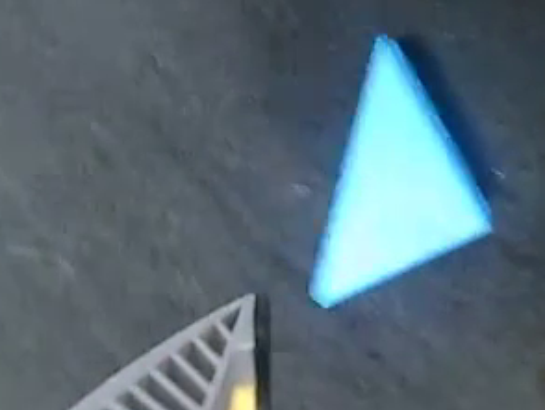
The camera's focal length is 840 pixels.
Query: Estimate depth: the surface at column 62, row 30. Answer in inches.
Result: 6.3 inches
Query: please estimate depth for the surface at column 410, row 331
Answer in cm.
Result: 15.8 centimetres
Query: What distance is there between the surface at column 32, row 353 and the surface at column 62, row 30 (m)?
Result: 0.071 metres
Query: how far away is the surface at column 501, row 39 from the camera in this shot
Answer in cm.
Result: 13.7 centimetres
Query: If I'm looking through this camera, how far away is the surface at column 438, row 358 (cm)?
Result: 15.8 centimetres
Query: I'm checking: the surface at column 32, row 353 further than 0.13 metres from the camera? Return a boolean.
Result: true
